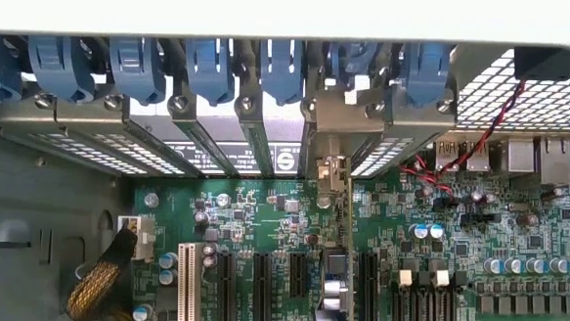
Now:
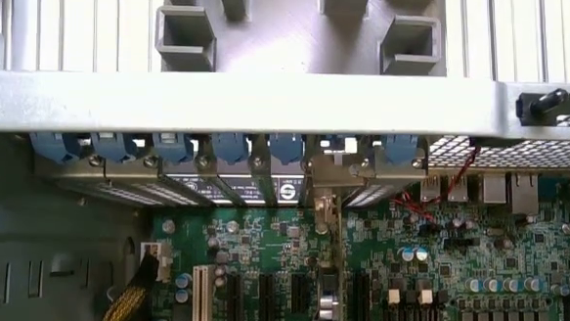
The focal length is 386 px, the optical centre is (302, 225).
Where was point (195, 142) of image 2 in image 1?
[168, 78]
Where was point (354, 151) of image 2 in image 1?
[367, 88]
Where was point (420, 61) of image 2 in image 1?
hidden
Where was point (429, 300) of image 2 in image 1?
[445, 282]
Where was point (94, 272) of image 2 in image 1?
[59, 247]
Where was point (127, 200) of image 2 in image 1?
[99, 164]
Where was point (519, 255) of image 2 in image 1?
[544, 233]
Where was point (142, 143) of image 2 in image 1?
[102, 79]
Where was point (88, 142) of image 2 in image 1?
[32, 76]
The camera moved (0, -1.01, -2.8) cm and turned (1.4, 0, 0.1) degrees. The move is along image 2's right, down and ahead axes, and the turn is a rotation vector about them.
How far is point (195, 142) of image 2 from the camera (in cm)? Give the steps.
Same point in image 1: (168, 78)
Lens distortion: small
With the camera's turn undone = (168, 78) rotated by (-1.4, 0, -0.1) degrees = (169, 89)
Parallax in y = 89 - 142 = -53 px
Pixels from centre = 89 - 225 = -136 px
Depth = (focal length * move down - pixels from centre * move ahead) / parallax = (386 * (-1.01) - (-136) * (-2.8)) / (-53) = (-389.86 - 380.8) / (-53) = -770.66 / (-53) = 14.5 cm
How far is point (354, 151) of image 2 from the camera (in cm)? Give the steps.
Same point in image 1: (367, 88)
Lens distortion: small
With the camera's turn undone = (367, 88) rotated by (-1.4, 0, -0.1) degrees = (366, 98)
Parallax in y = 98 - 151 = -53 px
Pixels from centre = 98 - 225 = -127 px
Depth = (focal length * move down - pixels from centre * move ahead) / parallax = (386 * (-1.01) - (-127) * (-2.8)) / (-53) = (-389.86 - 355.6) / (-53) = -745.46 / (-53) = 14.1 cm
